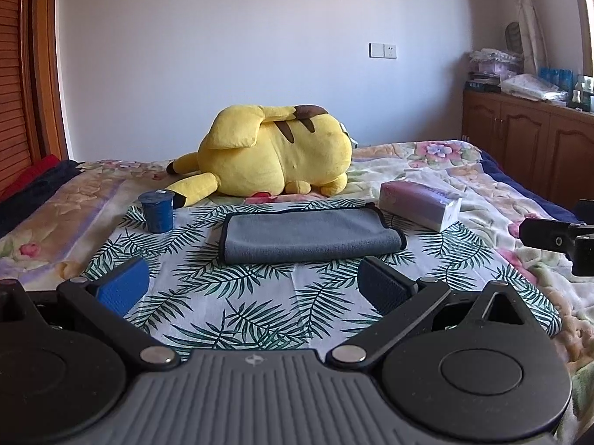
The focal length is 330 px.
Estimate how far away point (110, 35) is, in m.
1.607
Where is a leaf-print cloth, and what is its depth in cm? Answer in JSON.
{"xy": [234, 301], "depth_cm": 39.4}
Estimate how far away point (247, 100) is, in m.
1.756
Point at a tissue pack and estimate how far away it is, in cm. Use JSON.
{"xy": [419, 205], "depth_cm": 55.4}
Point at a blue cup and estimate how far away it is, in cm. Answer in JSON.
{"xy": [157, 210], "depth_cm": 56.2}
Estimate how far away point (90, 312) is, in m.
0.074
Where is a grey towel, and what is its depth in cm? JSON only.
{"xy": [308, 237], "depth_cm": 52.8}
